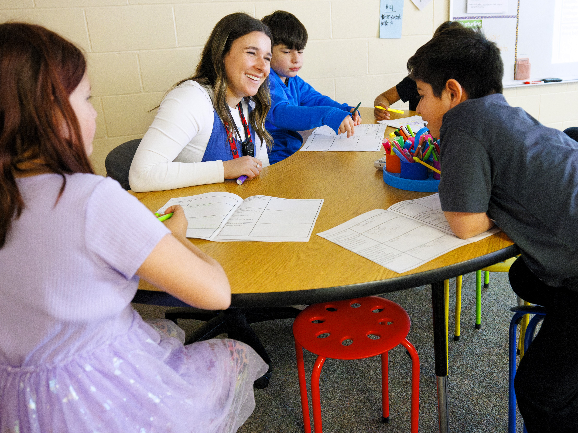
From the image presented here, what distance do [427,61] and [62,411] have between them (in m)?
0.97

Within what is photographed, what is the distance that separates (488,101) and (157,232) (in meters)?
0.70

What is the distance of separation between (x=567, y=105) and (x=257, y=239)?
10.8 feet

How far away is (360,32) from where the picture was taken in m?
3.02

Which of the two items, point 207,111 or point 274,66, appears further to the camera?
point 274,66

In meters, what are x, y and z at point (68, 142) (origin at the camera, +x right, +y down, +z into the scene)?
(-0.31, -0.11, 0.78)

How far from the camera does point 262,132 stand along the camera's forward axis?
78.5 inches

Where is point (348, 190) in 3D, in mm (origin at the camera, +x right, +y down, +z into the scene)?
(167, -71, 1398)

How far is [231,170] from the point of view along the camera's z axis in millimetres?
1551

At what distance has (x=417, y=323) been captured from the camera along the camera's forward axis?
78.9 inches

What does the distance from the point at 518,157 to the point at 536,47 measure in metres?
2.90

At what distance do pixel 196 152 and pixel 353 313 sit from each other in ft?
2.63

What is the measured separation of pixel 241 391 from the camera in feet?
3.46

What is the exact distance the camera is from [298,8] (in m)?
2.90

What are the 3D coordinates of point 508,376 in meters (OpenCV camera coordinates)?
(0.73, 0.53, 1.62)

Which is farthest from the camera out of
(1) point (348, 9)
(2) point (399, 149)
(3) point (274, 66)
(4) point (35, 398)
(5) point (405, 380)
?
(1) point (348, 9)

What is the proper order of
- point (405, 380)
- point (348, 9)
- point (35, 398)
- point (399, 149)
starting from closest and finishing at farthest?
point (35, 398)
point (399, 149)
point (405, 380)
point (348, 9)

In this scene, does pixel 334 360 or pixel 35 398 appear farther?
pixel 334 360

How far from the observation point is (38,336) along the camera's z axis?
80 centimetres

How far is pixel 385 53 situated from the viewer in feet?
10.1

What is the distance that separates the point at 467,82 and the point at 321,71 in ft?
6.70

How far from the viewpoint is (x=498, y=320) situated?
1.97 meters
